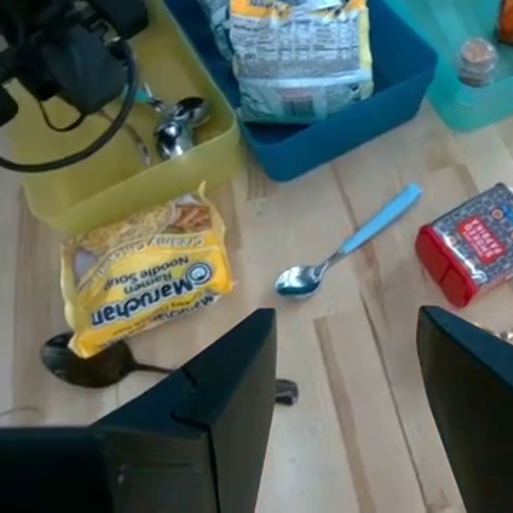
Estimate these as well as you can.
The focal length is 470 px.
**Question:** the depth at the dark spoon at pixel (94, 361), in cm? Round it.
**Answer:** 36cm

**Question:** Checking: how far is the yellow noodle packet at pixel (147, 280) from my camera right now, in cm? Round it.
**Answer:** 36cm

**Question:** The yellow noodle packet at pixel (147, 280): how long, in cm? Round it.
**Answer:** 13cm

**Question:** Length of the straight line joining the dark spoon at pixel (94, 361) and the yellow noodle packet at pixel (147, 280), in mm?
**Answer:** 75mm

